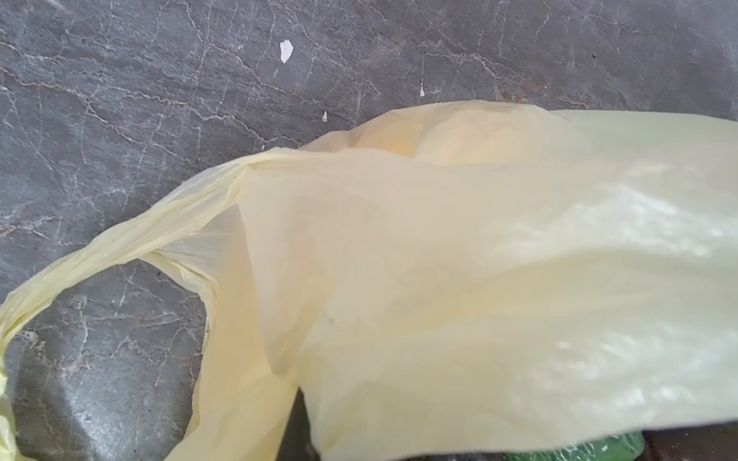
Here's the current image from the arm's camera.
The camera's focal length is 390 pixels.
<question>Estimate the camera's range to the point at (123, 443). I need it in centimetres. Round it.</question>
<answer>15 centimetres.</answer>
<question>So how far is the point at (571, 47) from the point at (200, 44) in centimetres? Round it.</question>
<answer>21 centimetres.</answer>
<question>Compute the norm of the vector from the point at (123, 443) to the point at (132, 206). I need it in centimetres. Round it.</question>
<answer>8 centimetres.</answer>
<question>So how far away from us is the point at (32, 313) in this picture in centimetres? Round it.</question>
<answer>14 centimetres.</answer>
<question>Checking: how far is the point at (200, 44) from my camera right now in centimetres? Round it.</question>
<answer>16 centimetres.</answer>
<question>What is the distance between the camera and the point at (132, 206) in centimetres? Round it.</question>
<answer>15 centimetres.</answer>
